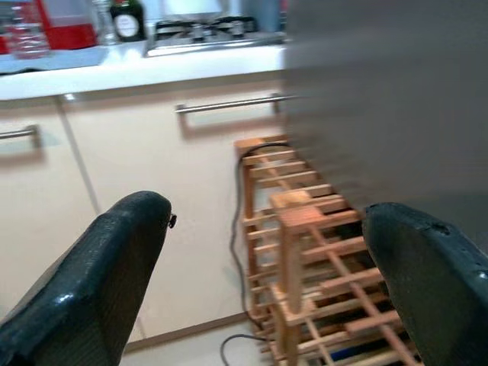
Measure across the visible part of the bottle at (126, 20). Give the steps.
Real span ≈ 8.2 cm
Opposite edges: (113, 21), (143, 19)
Span in the image = sqrt((143 - 113)^2 + (21 - 19)^2) = 30 px
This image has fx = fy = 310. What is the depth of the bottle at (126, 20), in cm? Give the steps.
Depth = focal length * real span / span in the image = 310 * 8.2 / 30 = 84.7 cm
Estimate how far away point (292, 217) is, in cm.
38.6
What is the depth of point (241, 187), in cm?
65.5
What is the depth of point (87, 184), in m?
0.569
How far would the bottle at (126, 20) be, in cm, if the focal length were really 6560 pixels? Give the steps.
Depth = focal length * real span / span in the image = 6560 * 8.2 / 30 = 1793.1 cm
